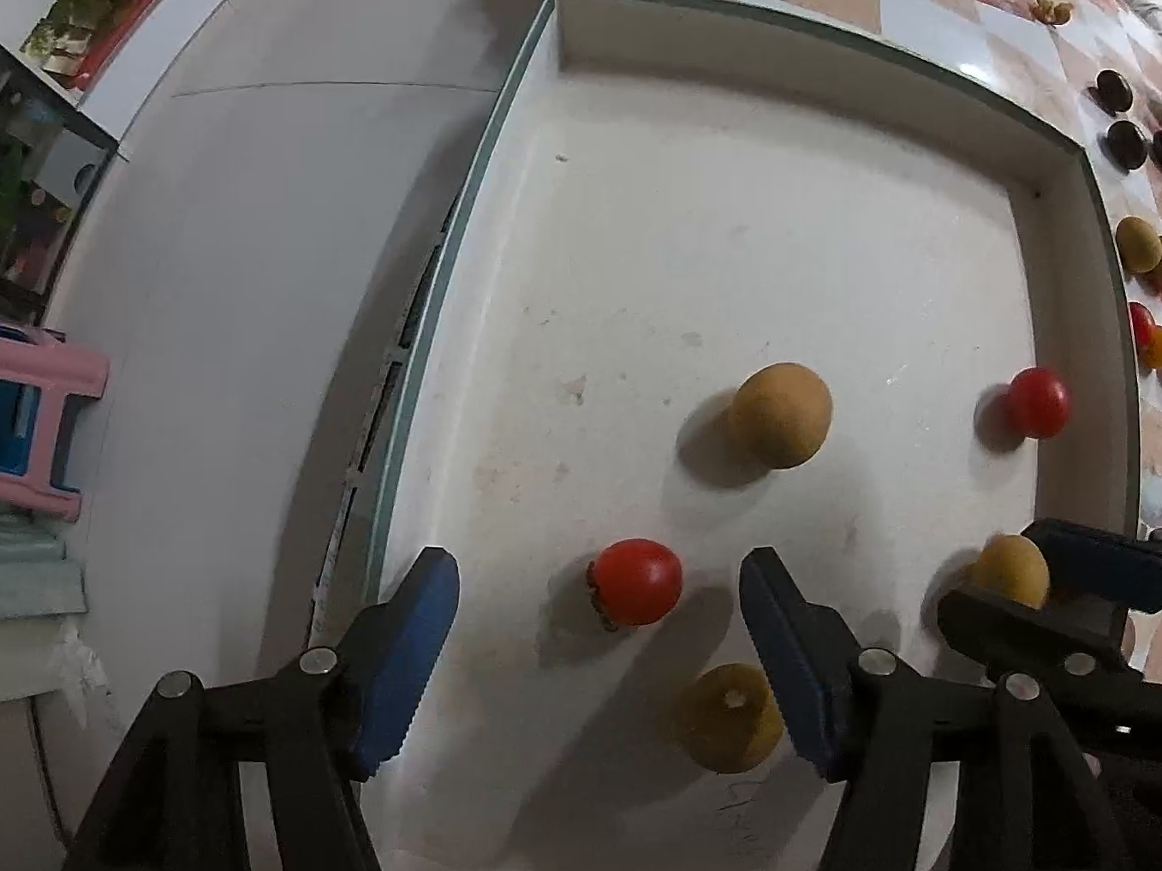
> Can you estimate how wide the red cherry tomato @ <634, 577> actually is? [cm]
Maybe 2.1 centimetres.
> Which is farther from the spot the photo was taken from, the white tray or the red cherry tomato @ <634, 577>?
Looks like the white tray.
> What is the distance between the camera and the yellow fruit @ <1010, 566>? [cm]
Close to 10.7 centimetres.
